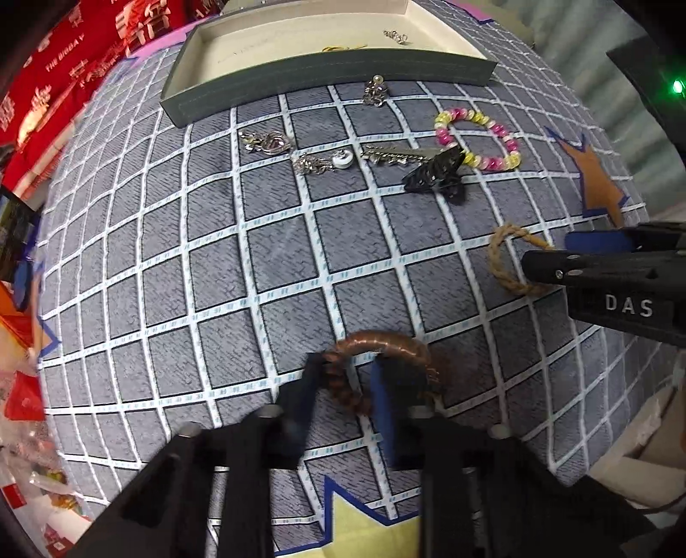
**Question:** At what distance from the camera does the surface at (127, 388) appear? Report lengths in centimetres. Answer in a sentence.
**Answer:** The estimated depth of the surface at (127, 388) from the camera is 12.9 cm.

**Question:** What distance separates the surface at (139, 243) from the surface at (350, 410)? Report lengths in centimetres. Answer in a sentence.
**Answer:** The segment joining the surface at (139, 243) and the surface at (350, 410) has a length of 18.0 cm.

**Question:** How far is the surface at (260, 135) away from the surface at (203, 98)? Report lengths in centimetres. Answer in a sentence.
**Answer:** The Euclidean distance from the surface at (260, 135) to the surface at (203, 98) measures 7.9 cm.

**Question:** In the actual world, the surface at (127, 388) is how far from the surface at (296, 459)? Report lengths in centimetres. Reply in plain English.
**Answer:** Straight-line distance, the surface at (127, 388) to the surface at (296, 459): 15.3 cm.

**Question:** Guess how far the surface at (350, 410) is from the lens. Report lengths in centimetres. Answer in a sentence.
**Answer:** The estimated depth of the surface at (350, 410) from the camera is 13.7 cm.

